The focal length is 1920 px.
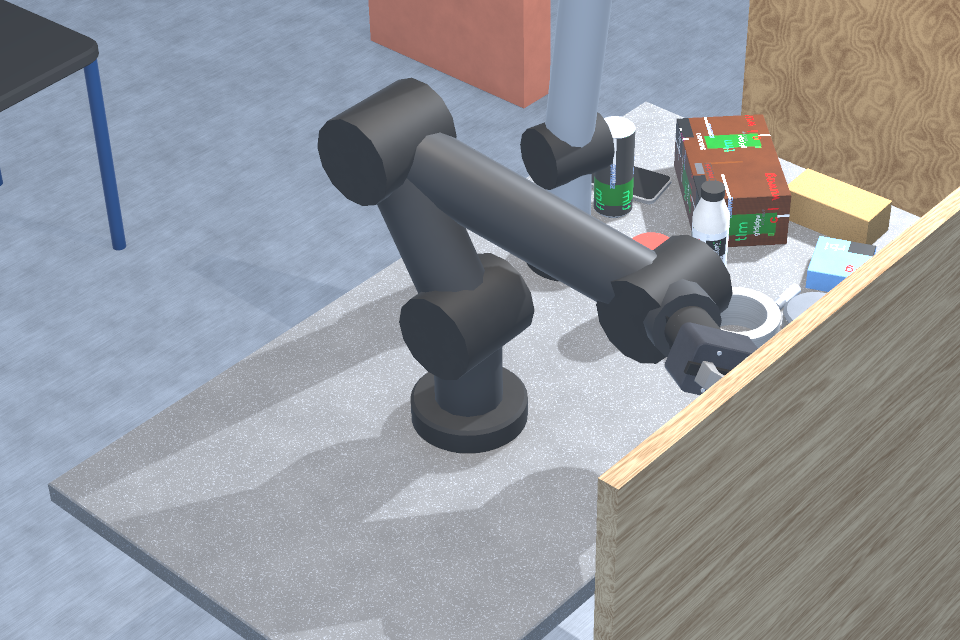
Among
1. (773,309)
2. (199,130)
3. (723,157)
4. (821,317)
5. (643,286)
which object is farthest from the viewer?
(199,130)

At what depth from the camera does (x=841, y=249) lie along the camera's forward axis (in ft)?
8.184

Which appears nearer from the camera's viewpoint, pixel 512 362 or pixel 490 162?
pixel 490 162

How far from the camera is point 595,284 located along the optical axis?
2122 mm

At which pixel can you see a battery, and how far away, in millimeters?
(787, 295), 2443 millimeters

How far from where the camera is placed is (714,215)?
2421mm

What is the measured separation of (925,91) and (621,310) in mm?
930

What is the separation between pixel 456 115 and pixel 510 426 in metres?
2.117

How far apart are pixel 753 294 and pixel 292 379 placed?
0.579 metres

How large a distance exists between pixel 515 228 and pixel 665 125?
29.44 inches

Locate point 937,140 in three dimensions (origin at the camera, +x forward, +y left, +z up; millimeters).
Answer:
(2868, -682, 267)

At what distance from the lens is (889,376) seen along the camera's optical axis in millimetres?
1781

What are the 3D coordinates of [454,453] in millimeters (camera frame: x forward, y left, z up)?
(2234, 30, -155)

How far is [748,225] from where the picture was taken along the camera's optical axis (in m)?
2.533

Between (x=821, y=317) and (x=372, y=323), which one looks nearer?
(x=821, y=317)

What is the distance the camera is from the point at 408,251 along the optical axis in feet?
7.023

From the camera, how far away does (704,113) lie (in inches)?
167.43

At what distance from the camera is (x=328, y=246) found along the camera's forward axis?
3.871m
